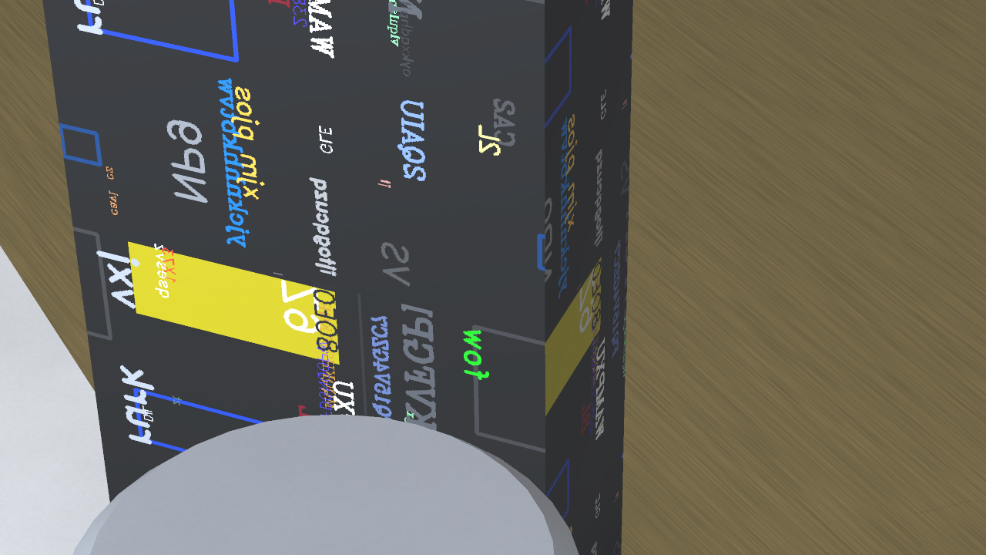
Report the depth value at the point at [632, 338]. Use mm. Leave out the unit. -> 586
Please identify which of the point at [819, 433] and the point at [230, 421] is nearest the camera. -> point at [230, 421]
Say the depth of the point at [66, 288]. Use mm. Leave out the unit. -> 604
how far away is the point at [571, 274] from the camera in this shot
Use mm. Leave out the unit. -> 449
Depth reading at the point at [78, 311]? Use mm. Leave out the unit. -> 597
For this image, determine the depth of the point at [498, 38]. Use mm. Leave out the unit. -> 411
